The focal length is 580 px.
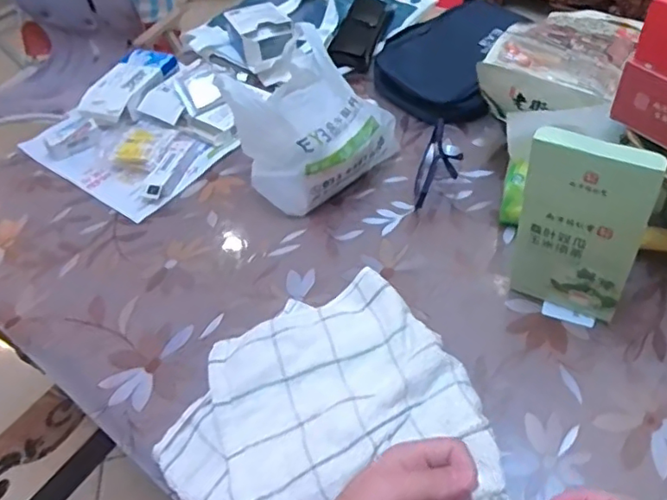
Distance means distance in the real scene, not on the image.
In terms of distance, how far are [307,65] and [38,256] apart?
1.408ft

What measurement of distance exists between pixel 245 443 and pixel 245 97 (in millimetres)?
388

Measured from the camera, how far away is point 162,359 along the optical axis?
645 mm

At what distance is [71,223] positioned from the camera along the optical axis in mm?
807

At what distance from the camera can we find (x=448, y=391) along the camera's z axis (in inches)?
21.25

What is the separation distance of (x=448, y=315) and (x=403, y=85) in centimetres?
41.2

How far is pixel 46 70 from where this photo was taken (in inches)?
63.91

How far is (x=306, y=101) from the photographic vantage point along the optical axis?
2.409 feet

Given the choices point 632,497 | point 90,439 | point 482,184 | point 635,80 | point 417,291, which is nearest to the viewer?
point 632,497

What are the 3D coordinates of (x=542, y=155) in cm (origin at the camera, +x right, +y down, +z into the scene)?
(18.3, -8.3, 48.6)

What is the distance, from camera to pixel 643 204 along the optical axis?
18.52 inches

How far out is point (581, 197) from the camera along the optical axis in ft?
1.623

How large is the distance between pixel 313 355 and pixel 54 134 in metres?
0.584

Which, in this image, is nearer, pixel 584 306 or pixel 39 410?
pixel 584 306

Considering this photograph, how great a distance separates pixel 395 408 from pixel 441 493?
0.462 feet

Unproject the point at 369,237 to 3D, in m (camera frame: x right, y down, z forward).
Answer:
(0.047, -0.017, 0.721)

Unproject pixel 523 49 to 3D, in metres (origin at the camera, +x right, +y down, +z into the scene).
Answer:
(0.242, -0.256, 0.699)

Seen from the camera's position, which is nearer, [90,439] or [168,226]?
[168,226]

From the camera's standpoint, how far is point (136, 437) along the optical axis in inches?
22.91

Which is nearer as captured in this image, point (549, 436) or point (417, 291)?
point (549, 436)

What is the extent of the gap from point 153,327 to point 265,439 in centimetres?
20.3

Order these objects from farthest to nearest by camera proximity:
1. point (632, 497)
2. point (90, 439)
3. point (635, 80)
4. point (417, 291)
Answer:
point (90, 439) > point (417, 291) > point (635, 80) > point (632, 497)

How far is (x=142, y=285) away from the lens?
28.28 inches
